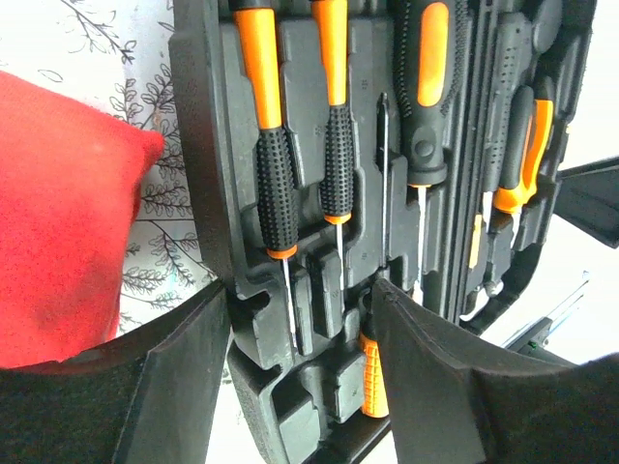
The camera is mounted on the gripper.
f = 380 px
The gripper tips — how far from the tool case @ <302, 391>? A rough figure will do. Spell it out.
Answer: fifty-one millimetres
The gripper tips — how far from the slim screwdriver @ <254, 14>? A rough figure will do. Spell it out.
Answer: ninety-four millimetres
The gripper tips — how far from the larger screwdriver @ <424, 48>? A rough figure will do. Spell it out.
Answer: ninety-seven millimetres
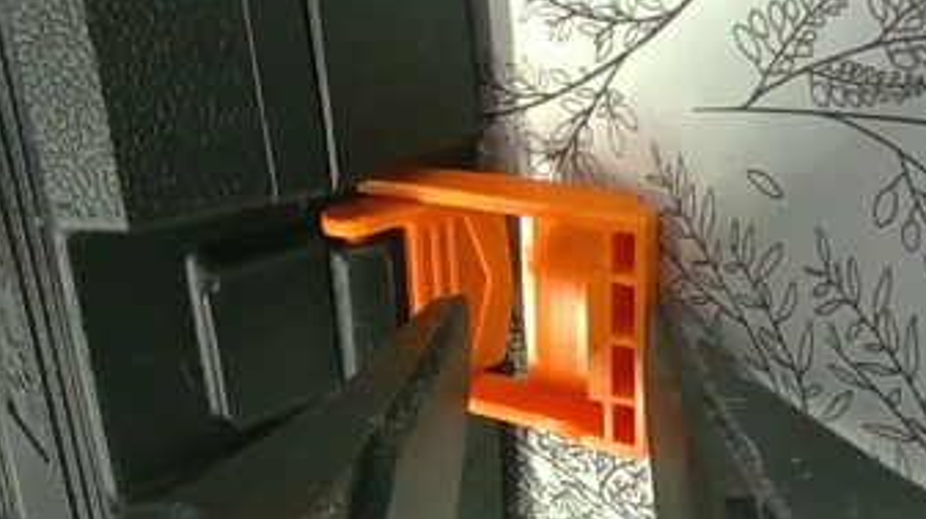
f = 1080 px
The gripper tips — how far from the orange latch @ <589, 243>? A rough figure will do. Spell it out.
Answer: twelve millimetres
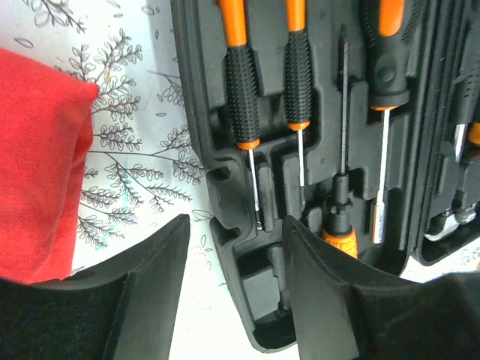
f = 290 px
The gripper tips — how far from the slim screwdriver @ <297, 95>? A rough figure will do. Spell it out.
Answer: sixty-nine millimetres
